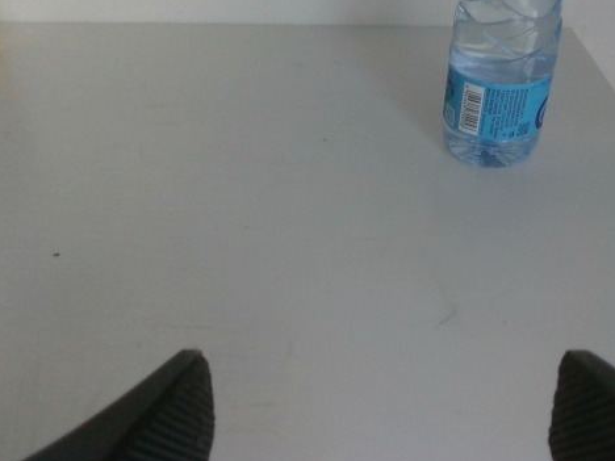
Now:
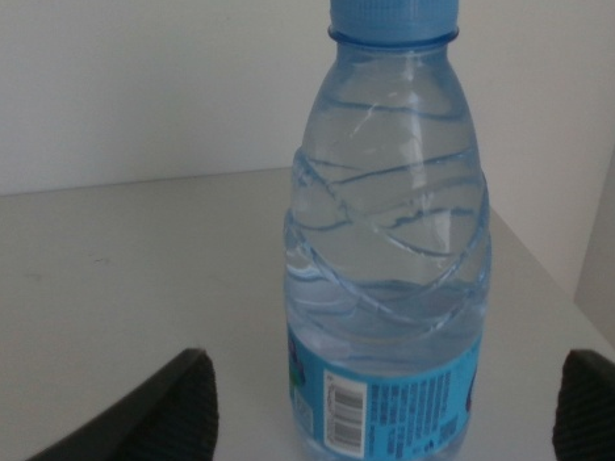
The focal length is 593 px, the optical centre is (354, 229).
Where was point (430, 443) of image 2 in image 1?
[512, 133]
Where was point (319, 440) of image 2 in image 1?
[456, 128]
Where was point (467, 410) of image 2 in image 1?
[536, 127]
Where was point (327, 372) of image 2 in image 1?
[466, 83]
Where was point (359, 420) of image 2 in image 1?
[477, 111]
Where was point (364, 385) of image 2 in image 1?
[483, 88]
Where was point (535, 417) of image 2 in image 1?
[582, 154]
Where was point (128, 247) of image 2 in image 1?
[348, 58]
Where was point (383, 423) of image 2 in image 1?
[489, 113]
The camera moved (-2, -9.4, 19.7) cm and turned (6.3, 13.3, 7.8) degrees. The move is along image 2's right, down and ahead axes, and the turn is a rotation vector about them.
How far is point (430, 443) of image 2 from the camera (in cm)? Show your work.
In image 1: (512, 133)
Lens distortion: small
Corrected for the turn = (512, 133) rotated by (-6.3, -13.3, -7.8) degrees = (361, 191)
Disparity in y = 191 - 443 = -252 px
Pixels from centre = 191 - 229 = -38 px
Depth = (focal length * move down - pixels from centre * move ahead) / disparity = (593 * (-9.4) - (-38) * 19.7) / (-252) = (-5574.2 - (-748.6)) / (-252) = -4825.6 / (-252) = 19.1 cm
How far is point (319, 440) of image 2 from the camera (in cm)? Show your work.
In image 1: (456, 128)
Lens distortion: small
Corrected for the turn = (456, 128) rotated by (-6.3, -13.3, -7.8) degrees = (307, 192)
Disparity in y = 192 - 440 = -248 px
Pixels from centre = 192 - 229 = -37 px
Depth = (focal length * move down - pixels from centre * move ahead) / disparity = (593 * (-9.4) - (-37) * 19.7) / (-248) = (-5574.2 - (-728.9)) / (-248) = -4845.3 / (-248) = 19.5 cm
